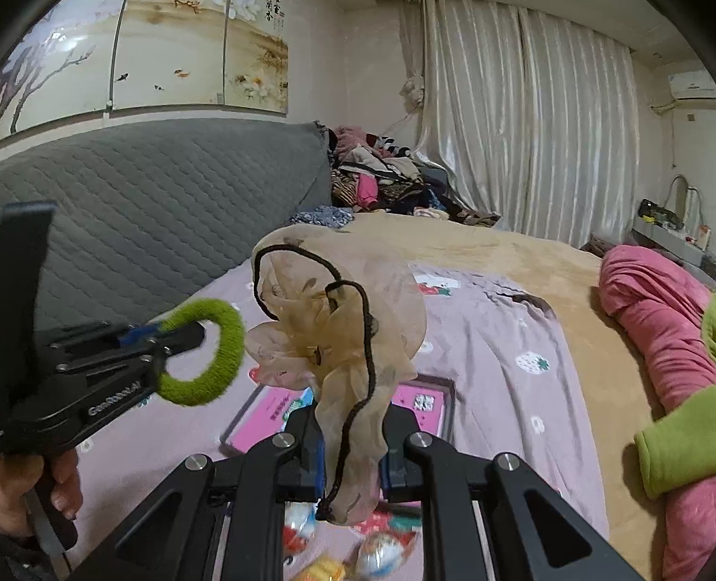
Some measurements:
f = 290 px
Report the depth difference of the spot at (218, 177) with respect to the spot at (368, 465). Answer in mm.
829
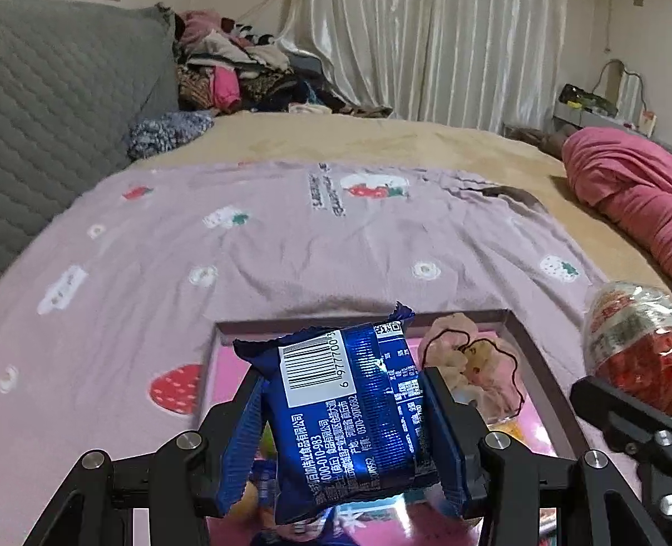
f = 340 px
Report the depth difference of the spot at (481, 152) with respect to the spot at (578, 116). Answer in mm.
-1034
